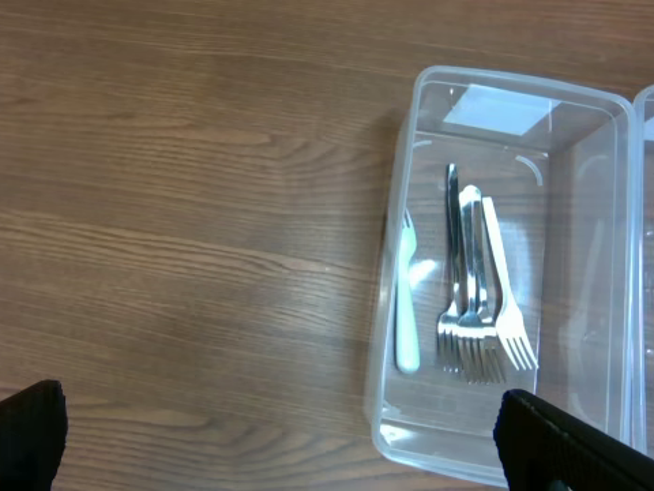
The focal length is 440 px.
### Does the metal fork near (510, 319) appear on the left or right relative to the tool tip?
Right.

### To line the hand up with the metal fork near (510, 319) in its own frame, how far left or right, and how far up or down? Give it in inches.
8.5 inches to the right, 6.9 inches down.

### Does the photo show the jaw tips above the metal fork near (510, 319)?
No.

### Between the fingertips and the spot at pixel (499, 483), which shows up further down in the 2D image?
The spot at pixel (499, 483).

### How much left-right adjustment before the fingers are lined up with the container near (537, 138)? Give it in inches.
9.9 inches to the right.

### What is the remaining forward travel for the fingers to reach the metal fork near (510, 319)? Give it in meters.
0.276 meters.

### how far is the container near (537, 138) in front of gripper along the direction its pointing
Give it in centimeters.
37.1 centimeters.

